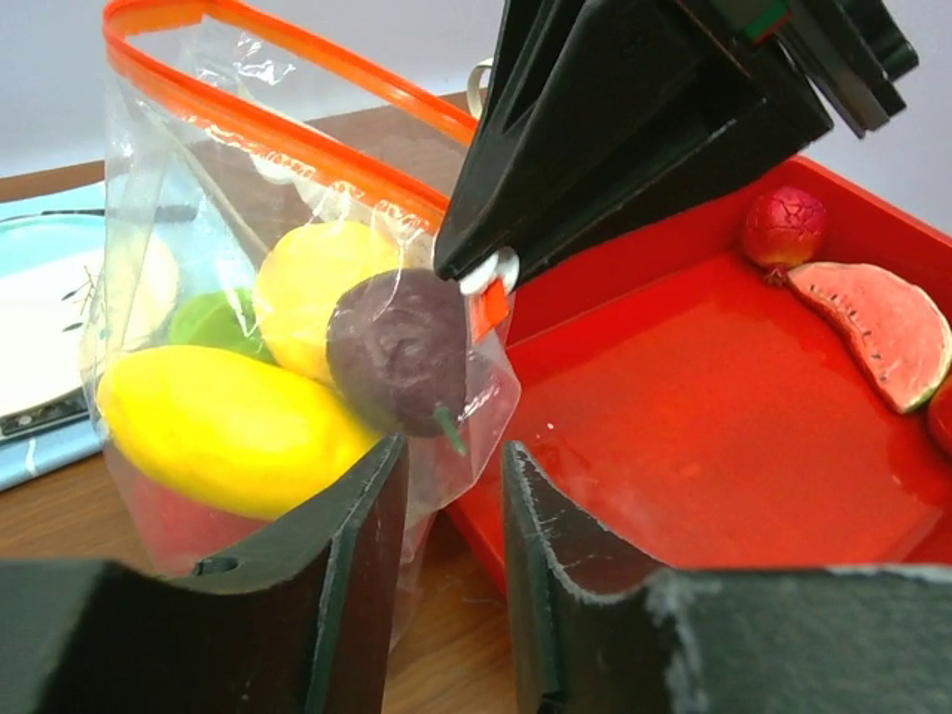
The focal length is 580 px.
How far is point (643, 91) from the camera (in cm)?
10.7
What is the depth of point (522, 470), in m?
0.12
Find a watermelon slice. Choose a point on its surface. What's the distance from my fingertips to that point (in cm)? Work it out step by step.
Where the fingertips would meet: at (453, 457), depth ≈ 14.8 cm
Watermelon slice: at (894, 326), depth ≈ 42.7 cm
Ahead = object depth − fingertip depth = 42.7 − 14.8 = 27.9 cm
Right of the fingertips ≈ 31.3 cm
Down from the fingertips ≈ -5.1 cm
Distance = √(ahead² + right² + down²) = √(27.9² + 31.3² + (-5.1)²) = 42.2 cm
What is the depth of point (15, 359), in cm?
37.2
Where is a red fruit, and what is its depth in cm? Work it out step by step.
Location: (784, 231)
Edge pixels: (756, 199), (809, 259)
Size in the image = √((809 − 756)² + (259 − 199)²) = 80 px
Physical size ≈ 6.6 cm
Depth = focal length × physical size / size in the image = 580 × 6.6 / 80 = 47.9 cm
